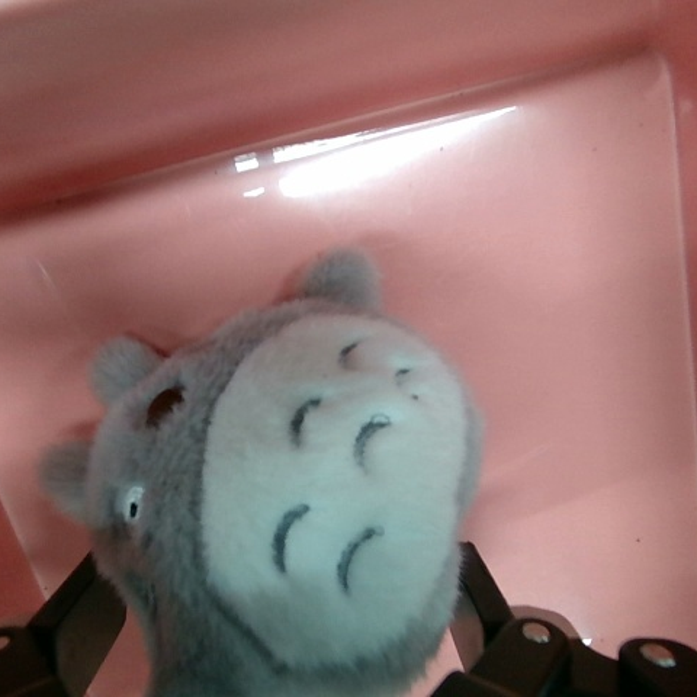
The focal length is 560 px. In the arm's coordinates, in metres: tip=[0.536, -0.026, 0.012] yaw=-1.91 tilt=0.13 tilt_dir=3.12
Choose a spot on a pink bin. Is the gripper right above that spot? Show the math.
Pink bin: at (87, 170)
Where the gripper would land: (284, 526)
Offset right in the image: about -0.046 m
Offset up in the image: about 0.108 m
Image right, in the arm's axes = (cos(yaw), sin(yaw)) = (cos(-1.91), sin(-1.91)) = (-0.333, -0.943)
Image up, in the arm's axes = (-sin(yaw), cos(yaw)) = (0.943, -0.333)
Move = offset right * image right + offset up * image up = -0.046 * (-0.333, -0.943) + 0.108 * (0.943, -0.333) = (0.117, 0.007) m
Target = tip + move = (0.536, -0.026) + (0.117, 0.007) = (0.653, -0.019) m
Length of the move = sqrt(0.117^2 + 0.007^2) = 0.117 m
Lined up (within 0.02 m)? 0.117 >= 0.02, so no
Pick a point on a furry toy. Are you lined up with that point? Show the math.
Furry toy: at (270, 487)
Where the gripper would land: (284, 526)
Offset right in the image: about 0.000 m
Offset up in the image: about 0.051 m
Image right, in the arm's axes = (cos(yaw), sin(yaw)) = (cos(-1.91), sin(-1.91)) = (-0.333, -0.943)
Image up, in the arm's axes = (-sin(yaw), cos(yaw)) = (0.943, -0.333)
Move = offset right * image right + offset up * image up = 0.000 * (-0.333, -0.943) + 0.051 * (0.943, -0.333) = (0.048, -0.017) m
Target = tip + move = (0.536, -0.026) + (0.048, -0.017) = (0.584, -0.043) m
Length of the move = sqrt(0.048^2 + (-0.017)^2) = 0.051 m
Lined up (within 0.02 m)? 0.051 >= 0.02, so no
